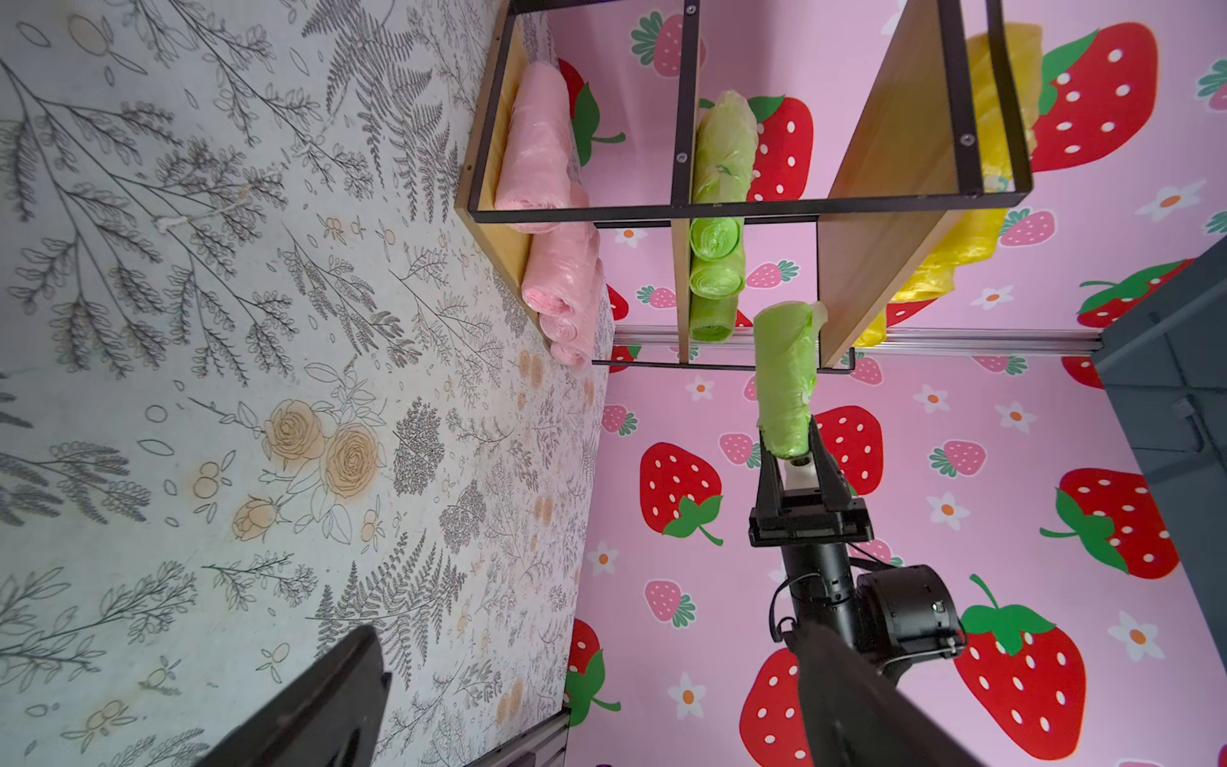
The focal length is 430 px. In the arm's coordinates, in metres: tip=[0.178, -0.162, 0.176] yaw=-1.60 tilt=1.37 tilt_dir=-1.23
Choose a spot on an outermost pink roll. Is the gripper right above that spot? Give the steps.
Outermost pink roll: pixel (534, 185)
Spot straight below the gripper: (63, 565)
Error right in the picture: about 0.256 m
Error up in the picture: about 0.186 m
Picture right, in the arm's axes = (cos(yaw), sin(yaw)) = (cos(-1.60), sin(-1.60)) = (-0.029, -1.000)
Picture up, in the arm's axes = (-sin(yaw), cos(yaw)) = (1.000, -0.029)
Move = error right * picture right + error up * picture up = 0.256 * (-0.029, -1.000) + 0.186 * (1.000, -0.029) = (0.179, -0.261) m
Goal = tip + move = (0.178, -0.162) + (0.179, -0.261) = (0.357, -0.423) m
Length of the move = sqrt(0.179^2 + (-0.261)^2) = 0.316 m
Lined up (within 0.02 m)? 0.316 >= 0.02, so no
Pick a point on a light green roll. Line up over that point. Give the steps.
Light green roll: pixel (786, 353)
Spot straight below the gripper: (63, 565)
Error right in the picture: about 0.282 m
Error up in the picture: about 0.057 m
Picture right, in the arm's axes = (cos(yaw), sin(yaw)) = (cos(-1.60), sin(-1.60)) = (-0.029, -1.000)
Picture up, in the arm's axes = (-sin(yaw), cos(yaw)) = (1.000, -0.029)
Move = error right * picture right + error up * picture up = 0.282 * (-0.029, -1.000) + 0.057 * (1.000, -0.029) = (0.049, -0.284) m
Goal = tip + move = (0.178, -0.162) + (0.049, -0.284) = (0.227, -0.446) m
Length of the move = sqrt(0.049^2 + (-0.284)^2) = 0.288 m
Already lined up (within 0.02 m)? 0.288 >= 0.02, so no
